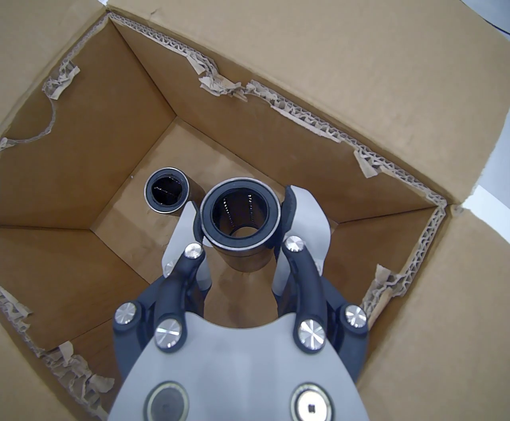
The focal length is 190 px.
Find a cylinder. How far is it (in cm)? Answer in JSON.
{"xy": [240, 212], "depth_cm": 14.7}
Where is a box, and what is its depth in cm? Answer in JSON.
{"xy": [377, 107], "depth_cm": 10.6}
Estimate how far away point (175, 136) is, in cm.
28.6
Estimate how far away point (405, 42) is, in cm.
10.5
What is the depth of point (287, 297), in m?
0.076
